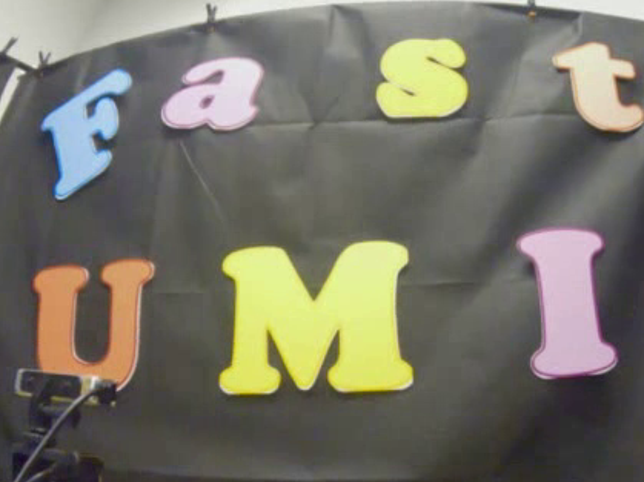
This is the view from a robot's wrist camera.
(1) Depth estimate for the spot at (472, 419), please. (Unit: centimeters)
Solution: 73.4
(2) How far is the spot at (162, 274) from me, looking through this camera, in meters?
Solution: 0.941
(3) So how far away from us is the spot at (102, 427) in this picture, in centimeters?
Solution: 86.4
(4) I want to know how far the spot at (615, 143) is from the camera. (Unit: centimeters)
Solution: 85.3
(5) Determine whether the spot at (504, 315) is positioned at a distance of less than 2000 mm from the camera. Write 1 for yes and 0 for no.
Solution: 1
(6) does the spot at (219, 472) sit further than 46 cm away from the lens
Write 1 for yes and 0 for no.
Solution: 1
